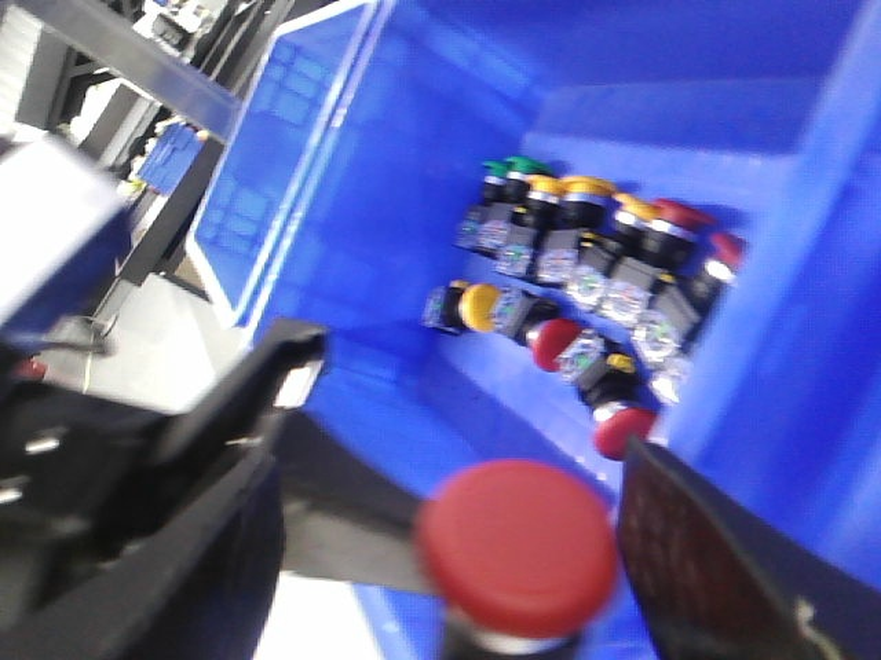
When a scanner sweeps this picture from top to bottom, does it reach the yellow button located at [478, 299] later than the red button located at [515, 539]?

no

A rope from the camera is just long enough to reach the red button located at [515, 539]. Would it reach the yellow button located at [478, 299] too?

no

